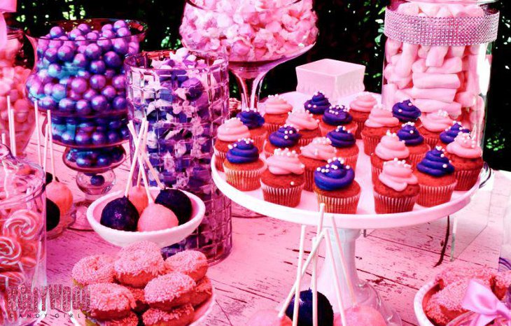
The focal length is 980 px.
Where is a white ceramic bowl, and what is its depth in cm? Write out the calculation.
Position in the image: (147, 235)
Opposite edges: (89, 222), (199, 224)
Span in pixels = sqrt((199 - 89)**2 + (224 - 222)**2) = 110 px
Actual span ~ 12.3 cm
Distance = focal length * actual span / span in pixels = 980 * 12.3 / 110 = 109.6 cm
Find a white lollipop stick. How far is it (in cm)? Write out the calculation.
Position in the image: (344, 262)
Opposite edges: (331, 216), (354, 306)
Span in pixels = sqrt((354 - 331)**2 + (306 - 216)**2) = 93 px
Actual span ~ 8.9 cm
Distance = focal length * actual span / span in pixels = 980 * 8.9 / 93 = 93.8 cm
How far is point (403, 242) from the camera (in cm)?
132.7
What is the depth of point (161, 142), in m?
1.220
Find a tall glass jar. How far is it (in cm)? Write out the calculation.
Position in the image: (183, 132)
Opposite edges: (166, 52), (215, 260)
Span in pixels = sqrt((215 - 166)**2 + (260 - 52)**2) = 214 px
Actual span ~ 26.9 cm
Distance = focal length * actual span / span in pixels = 980 * 26.9 / 214 = 123.2 cm
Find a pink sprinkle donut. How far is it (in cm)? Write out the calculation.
Position in the image: (169, 291)
Opposite edges: (145, 297), (194, 284)
Span in pixels = sqrt((194 - 145)**2 + (297 - 284)**2) = 51 px
Actual span ~ 5.1 cm
Distance = focal length * actual span / span in pixels = 980 * 5.1 / 51 = 98.0 cm
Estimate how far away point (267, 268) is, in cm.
125.8
